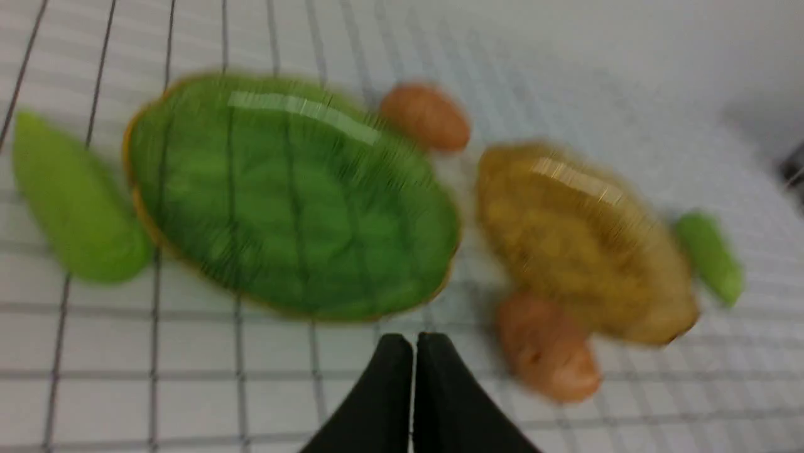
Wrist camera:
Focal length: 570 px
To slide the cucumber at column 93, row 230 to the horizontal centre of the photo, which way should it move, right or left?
right
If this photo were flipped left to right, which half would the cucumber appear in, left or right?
right
